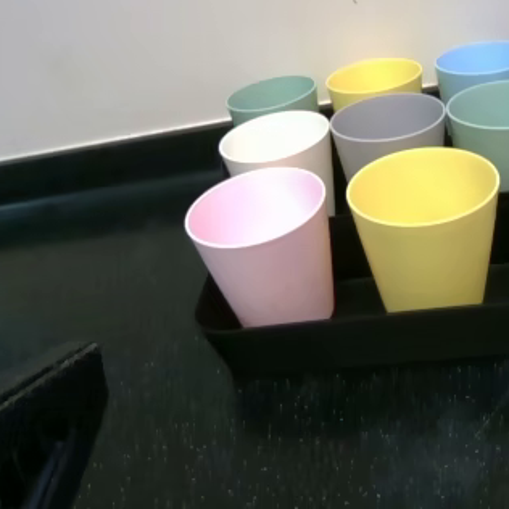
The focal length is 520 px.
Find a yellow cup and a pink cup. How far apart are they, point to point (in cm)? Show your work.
Yellow cup: at (422, 227), depth ≈ 24.1 cm
Pink cup: at (264, 244), depth ≈ 25.3 cm
Offset across the image ≈ 7.4 cm
Depth offset = 25.3 − 24.1 = 1.2 cm
Distance = √(offset across the image² + depth offset²) = √(7.4² + 1.2²) = 7.5 cm
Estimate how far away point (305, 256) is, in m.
0.27
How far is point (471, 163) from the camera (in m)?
0.28
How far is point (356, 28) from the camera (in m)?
0.48
